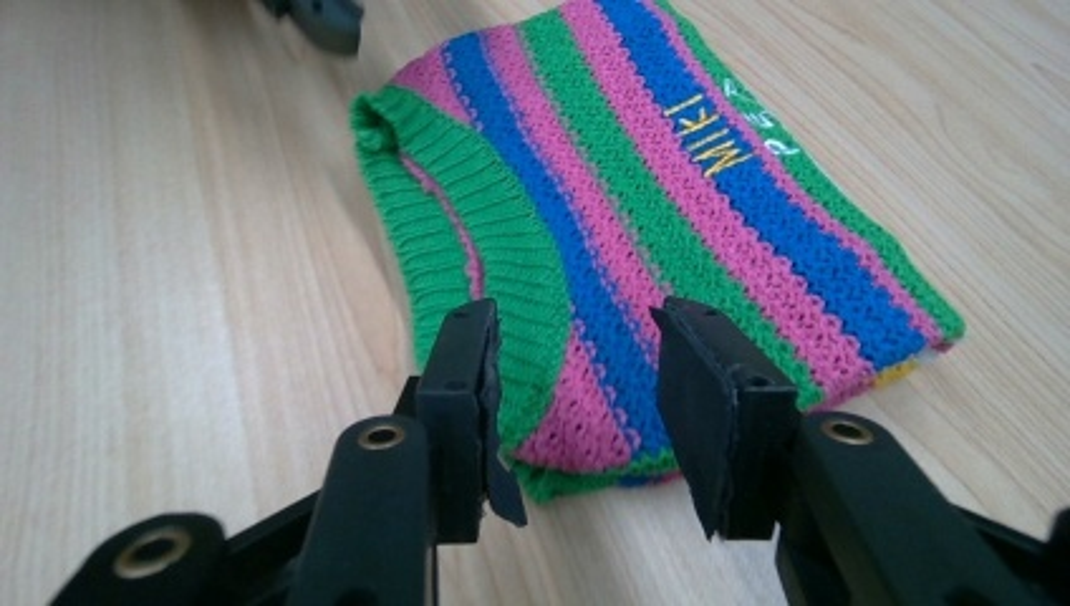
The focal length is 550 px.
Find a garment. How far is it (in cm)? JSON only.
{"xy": [591, 183], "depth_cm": 16.8}
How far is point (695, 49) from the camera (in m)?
0.195
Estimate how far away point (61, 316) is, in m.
0.155
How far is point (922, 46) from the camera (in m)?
0.243
